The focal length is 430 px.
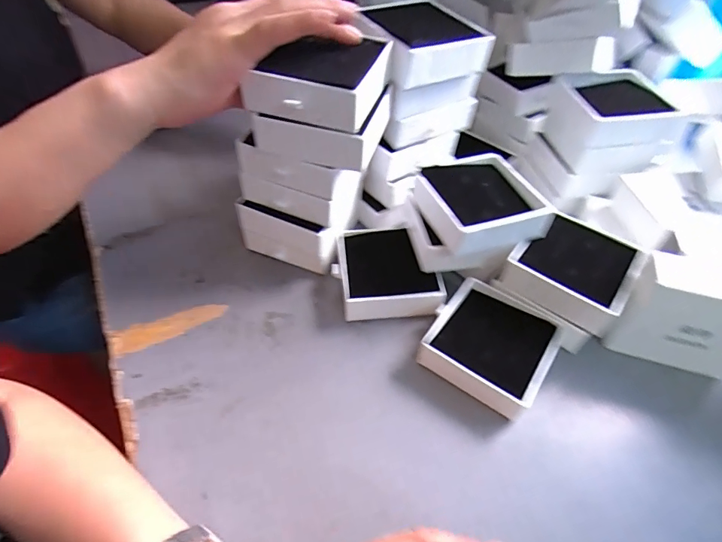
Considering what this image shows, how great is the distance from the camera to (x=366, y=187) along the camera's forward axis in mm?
433

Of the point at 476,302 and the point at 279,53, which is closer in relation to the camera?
the point at 279,53

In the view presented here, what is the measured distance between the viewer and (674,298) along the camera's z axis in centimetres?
33.1

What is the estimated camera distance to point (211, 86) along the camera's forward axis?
0.856 feet

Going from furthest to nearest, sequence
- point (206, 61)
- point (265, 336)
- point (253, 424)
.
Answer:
point (265, 336) → point (253, 424) → point (206, 61)

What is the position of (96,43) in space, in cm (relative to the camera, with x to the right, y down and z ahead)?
(-39.4, -33.9, 64.1)

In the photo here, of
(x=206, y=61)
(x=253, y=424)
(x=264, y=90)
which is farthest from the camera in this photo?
(x=253, y=424)

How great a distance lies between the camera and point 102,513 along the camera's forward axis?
9.38 inches

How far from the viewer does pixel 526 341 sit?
13.75 inches

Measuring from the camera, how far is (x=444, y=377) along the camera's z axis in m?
0.354

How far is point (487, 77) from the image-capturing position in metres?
0.548

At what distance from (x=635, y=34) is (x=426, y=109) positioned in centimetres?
32.9

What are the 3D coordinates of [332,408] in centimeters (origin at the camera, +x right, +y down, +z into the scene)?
(-2.2, 10.7, 33.7)

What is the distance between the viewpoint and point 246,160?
35.4 cm

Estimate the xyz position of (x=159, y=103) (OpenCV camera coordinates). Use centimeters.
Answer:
(-12.8, -10.7, 27.5)

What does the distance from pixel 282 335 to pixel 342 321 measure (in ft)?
0.181

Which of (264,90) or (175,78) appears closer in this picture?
(175,78)

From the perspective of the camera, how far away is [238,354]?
0.369m

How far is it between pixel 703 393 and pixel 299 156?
383 mm

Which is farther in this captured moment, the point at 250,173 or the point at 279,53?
the point at 250,173

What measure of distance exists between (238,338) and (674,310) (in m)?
0.357

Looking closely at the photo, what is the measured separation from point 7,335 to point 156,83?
44.6 cm

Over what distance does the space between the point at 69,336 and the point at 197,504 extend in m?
0.415
